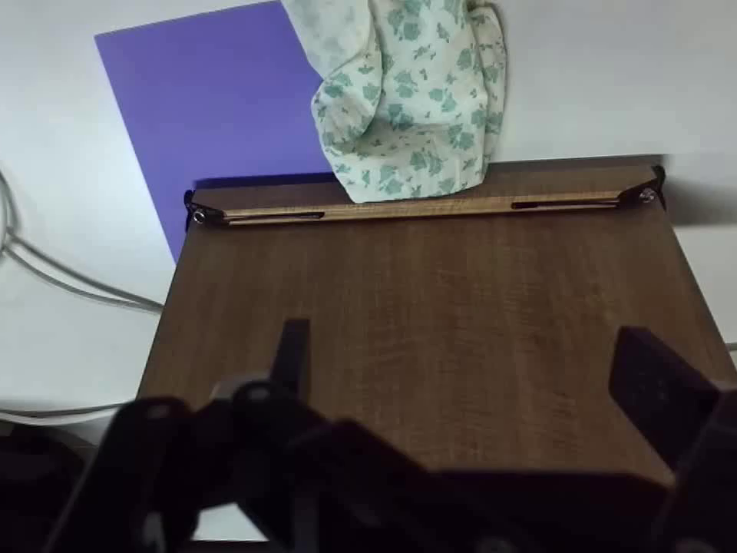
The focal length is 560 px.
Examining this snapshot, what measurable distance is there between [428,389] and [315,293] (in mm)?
119

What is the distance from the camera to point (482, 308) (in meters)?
0.409

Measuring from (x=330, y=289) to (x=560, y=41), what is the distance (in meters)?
0.262

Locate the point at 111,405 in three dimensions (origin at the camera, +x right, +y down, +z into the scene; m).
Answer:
(-0.298, 0.150, 0.649)

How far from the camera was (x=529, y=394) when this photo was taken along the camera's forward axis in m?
0.363

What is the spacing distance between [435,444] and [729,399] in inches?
9.64

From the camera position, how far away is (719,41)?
1.428ft

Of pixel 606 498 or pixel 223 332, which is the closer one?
pixel 606 498

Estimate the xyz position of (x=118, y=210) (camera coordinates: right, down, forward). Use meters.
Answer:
(-0.237, -0.062, 0.530)

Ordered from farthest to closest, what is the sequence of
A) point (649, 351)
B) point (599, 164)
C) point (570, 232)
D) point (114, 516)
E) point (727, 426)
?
1. point (599, 164)
2. point (570, 232)
3. point (649, 351)
4. point (727, 426)
5. point (114, 516)

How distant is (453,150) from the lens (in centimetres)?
43.8

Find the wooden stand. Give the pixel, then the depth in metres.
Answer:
(440, 307), 0.413 metres

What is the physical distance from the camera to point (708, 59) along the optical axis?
44.2 centimetres

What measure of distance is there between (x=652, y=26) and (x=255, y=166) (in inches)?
13.23

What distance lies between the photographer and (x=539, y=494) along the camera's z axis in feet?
0.298

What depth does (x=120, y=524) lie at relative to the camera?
3.13 inches

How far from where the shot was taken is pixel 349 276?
44.0 centimetres

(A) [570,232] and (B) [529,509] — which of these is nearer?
(B) [529,509]
